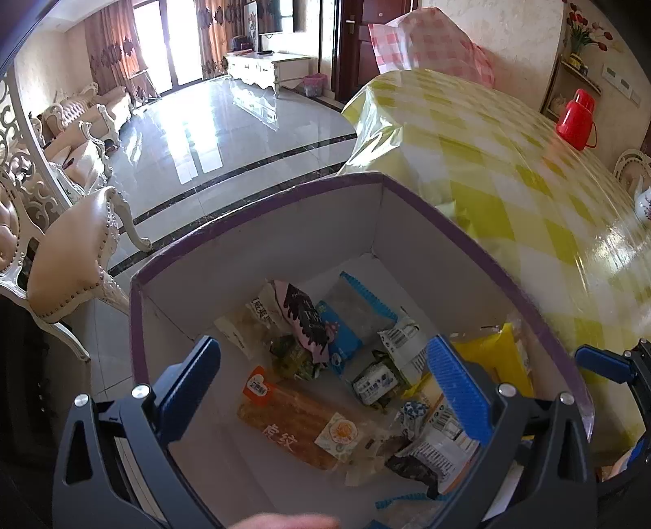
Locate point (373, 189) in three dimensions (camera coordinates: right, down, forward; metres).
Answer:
(0.047, -0.075, 0.229)

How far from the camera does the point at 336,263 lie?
11.31 inches

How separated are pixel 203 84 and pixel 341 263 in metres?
4.945

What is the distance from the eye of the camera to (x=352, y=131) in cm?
191.4

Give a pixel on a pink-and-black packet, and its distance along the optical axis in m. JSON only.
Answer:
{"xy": [303, 318], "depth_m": 0.198}

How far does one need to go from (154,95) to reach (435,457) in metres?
5.266

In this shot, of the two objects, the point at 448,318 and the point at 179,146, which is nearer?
the point at 448,318

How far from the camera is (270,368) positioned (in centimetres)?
20.2

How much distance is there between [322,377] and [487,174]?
0.857 feet

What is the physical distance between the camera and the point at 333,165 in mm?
1582

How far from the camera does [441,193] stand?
0.196m

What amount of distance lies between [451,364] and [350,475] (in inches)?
6.26

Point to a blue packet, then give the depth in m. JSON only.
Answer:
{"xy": [338, 338], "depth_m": 0.210}

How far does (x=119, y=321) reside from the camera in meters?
0.851

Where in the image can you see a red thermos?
(576, 120)

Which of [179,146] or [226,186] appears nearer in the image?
[226,186]

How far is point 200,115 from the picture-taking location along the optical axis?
224.9 centimetres

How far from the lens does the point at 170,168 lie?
159.4 cm

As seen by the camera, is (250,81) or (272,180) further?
(250,81)

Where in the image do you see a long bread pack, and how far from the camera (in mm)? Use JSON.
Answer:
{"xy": [297, 427], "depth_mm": 153}

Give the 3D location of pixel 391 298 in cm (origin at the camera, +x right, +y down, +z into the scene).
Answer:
(7.4, 3.4, 27.3)
